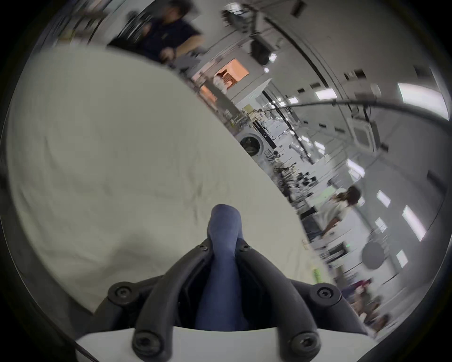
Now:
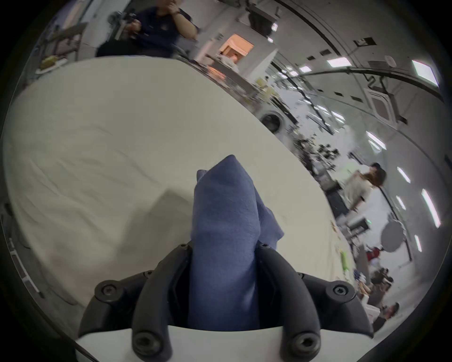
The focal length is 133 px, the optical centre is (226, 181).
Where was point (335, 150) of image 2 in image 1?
[314, 178]
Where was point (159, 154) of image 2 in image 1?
[118, 123]
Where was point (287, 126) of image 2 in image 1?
[265, 150]
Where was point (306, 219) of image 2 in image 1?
[264, 226]
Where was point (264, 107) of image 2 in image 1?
[245, 129]
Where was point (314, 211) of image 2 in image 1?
[278, 223]
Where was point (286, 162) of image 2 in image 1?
[252, 174]
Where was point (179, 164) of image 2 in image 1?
[130, 134]
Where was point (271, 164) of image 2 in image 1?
[230, 168]
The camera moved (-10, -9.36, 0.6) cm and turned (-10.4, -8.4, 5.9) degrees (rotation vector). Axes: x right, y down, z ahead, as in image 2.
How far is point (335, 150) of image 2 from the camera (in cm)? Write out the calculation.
Same point in image 1: (314, 178)
Lens distortion: too large to triangulate
Depth by eye ≈ 390.4 cm
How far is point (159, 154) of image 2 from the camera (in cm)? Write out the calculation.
Same point in image 1: (118, 123)
Lens distortion: too large to triangulate
Depth by eye ≈ 21.3 cm
